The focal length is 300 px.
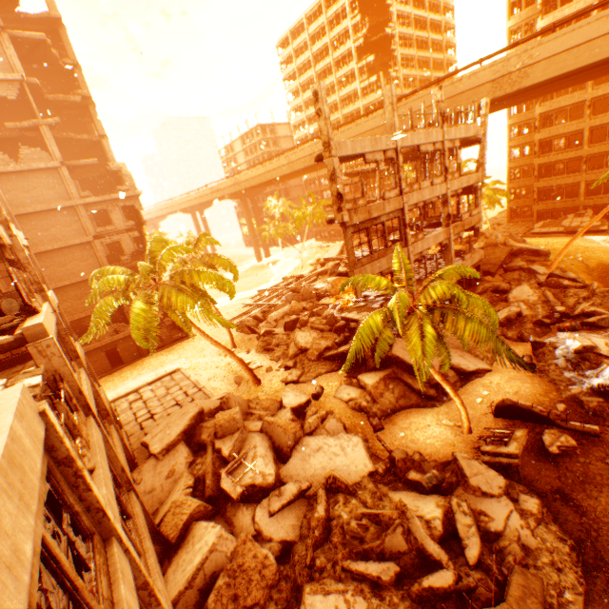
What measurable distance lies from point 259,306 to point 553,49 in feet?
115

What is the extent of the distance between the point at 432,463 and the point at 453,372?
220 inches

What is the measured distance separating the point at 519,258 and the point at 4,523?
113 feet

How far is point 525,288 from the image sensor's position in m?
21.6

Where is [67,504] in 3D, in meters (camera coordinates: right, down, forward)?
(-3.46, 2.92, 4.44)

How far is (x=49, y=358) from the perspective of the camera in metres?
8.25

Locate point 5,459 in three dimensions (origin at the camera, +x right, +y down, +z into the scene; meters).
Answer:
(-2.74, 1.41, 2.78)

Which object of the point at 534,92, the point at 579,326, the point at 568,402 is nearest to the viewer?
the point at 568,402

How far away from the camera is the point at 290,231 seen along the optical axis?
221ft

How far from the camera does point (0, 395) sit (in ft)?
13.3

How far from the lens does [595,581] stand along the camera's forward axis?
8742mm

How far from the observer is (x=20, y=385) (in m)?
4.21

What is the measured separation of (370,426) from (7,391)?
14.7m

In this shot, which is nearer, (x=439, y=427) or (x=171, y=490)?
(x=171, y=490)

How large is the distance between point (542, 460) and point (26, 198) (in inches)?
1468

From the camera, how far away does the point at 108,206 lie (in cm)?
2798

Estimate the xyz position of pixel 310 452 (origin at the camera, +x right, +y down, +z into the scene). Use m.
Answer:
(0.27, 6.46, 13.29)

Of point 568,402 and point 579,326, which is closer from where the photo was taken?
point 568,402

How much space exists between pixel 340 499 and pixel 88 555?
27.8ft

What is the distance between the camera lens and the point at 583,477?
36.5 ft

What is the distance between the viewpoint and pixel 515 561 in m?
8.34

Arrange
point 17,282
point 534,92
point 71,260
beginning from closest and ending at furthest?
point 17,282, point 71,260, point 534,92

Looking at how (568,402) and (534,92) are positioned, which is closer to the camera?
(568,402)
